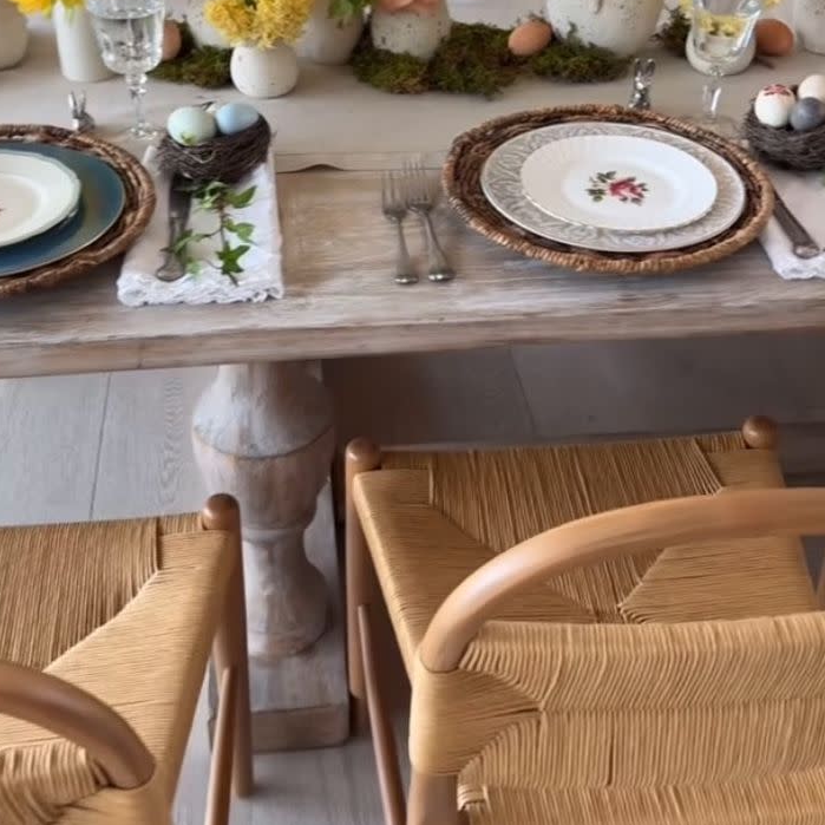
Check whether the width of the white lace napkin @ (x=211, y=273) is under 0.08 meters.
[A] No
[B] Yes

[A] No

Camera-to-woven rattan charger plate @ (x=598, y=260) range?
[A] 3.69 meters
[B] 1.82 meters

[B] 1.82 meters

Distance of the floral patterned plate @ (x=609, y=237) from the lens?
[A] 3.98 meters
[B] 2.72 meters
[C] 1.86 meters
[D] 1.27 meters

[C] 1.86 meters

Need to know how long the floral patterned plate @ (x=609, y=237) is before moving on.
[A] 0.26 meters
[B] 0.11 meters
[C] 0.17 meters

[A] 0.26 meters

